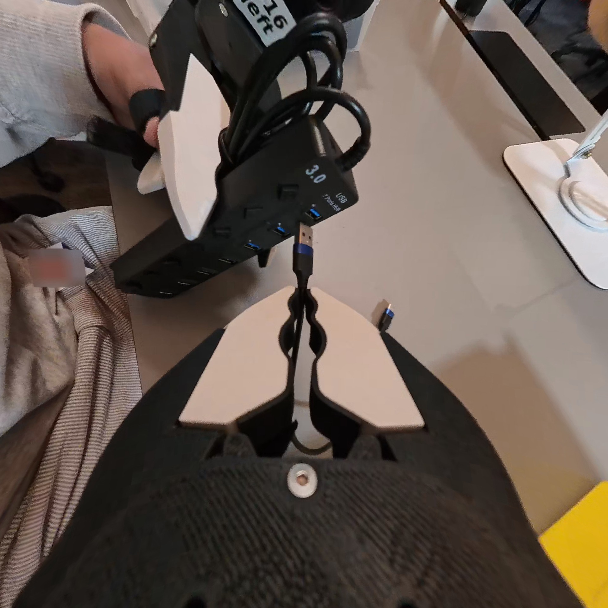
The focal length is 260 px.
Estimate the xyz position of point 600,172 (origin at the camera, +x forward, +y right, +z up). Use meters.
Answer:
(0.375, 0.436, 0.193)

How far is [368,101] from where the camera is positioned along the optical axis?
13.57 inches

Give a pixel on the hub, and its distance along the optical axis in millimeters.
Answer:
[250,227], 140 millimeters

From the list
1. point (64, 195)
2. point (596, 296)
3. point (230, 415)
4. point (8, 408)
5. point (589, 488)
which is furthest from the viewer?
point (64, 195)

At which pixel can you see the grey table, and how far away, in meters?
(444, 263), 0.278 meters

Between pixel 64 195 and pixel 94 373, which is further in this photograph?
pixel 64 195

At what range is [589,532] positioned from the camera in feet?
0.608

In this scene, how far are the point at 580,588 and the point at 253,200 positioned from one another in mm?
295

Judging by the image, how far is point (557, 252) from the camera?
1.028 ft

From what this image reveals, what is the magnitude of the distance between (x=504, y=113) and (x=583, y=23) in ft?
12.060

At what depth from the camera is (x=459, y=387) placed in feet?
0.766

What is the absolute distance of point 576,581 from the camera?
160mm

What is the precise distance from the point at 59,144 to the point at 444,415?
1.520 m

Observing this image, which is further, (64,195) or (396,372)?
(64,195)

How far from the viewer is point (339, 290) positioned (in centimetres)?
24.5

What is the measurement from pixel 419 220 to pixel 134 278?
0.932 feet

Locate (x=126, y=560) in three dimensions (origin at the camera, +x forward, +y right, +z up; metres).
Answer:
(0.040, -0.028, -0.041)

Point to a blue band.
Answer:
(303, 247)

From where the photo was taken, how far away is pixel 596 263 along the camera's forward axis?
313mm

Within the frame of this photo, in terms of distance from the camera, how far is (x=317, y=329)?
0.099 meters
